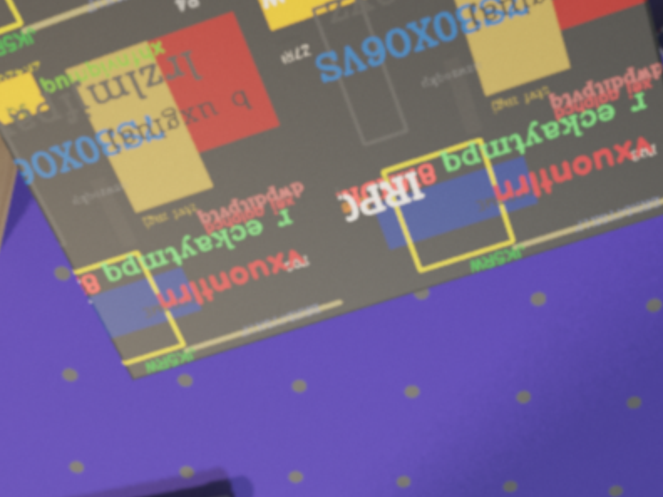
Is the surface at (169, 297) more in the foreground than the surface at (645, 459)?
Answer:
yes
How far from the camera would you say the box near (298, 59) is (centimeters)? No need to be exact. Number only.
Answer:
16
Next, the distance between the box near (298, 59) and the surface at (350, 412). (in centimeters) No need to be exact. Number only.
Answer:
10
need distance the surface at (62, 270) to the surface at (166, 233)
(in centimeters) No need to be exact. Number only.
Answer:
6
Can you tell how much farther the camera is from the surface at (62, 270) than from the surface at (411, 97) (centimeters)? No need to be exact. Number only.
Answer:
6
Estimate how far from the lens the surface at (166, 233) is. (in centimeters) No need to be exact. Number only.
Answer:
17
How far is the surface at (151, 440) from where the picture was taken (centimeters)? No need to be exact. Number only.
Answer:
24
